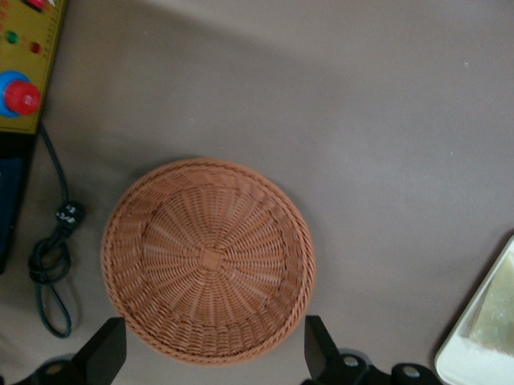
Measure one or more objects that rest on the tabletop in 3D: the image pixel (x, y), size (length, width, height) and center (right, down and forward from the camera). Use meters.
- brown wicker basket: [207, 261]; [0.285, 0.280, 0.053]; [-0.067, 0.098, 0.447] m

